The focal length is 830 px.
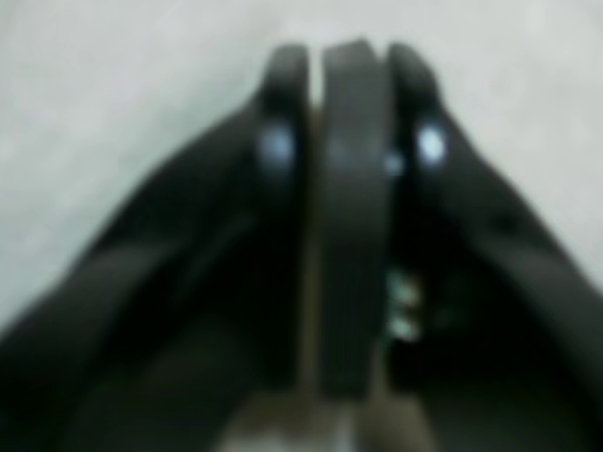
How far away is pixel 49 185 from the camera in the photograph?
4.93 inches

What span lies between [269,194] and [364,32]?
0.035 m

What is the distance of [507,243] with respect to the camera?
0.082 metres

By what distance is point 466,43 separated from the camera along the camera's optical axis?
0.111 metres

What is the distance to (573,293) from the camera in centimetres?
7.6

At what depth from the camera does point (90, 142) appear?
0.406ft

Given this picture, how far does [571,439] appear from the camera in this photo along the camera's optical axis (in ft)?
0.216

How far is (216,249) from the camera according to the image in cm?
8.4

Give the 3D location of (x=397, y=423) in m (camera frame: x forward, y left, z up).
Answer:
(0.112, -0.013, -0.026)

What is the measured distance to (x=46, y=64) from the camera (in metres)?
0.125

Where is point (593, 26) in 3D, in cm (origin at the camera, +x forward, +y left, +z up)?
(10.7, -3.9, 2.7)

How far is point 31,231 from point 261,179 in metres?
0.050

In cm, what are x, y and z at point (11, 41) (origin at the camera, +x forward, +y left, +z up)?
(12.7, 4.4, 2.8)

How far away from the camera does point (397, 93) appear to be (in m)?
0.096
